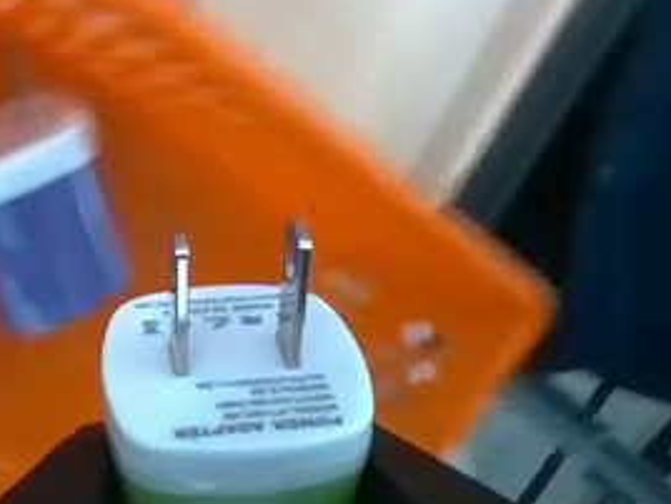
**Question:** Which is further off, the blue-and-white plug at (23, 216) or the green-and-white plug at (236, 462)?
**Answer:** The blue-and-white plug

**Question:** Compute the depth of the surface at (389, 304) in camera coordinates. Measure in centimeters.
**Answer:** 17.7 centimeters

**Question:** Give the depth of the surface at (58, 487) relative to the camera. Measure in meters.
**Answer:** 0.077 meters

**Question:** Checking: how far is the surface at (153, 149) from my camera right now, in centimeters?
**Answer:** 16.6 centimeters

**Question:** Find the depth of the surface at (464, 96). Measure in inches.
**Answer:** 8.9 inches

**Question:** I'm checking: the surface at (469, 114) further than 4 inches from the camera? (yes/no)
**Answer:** Yes

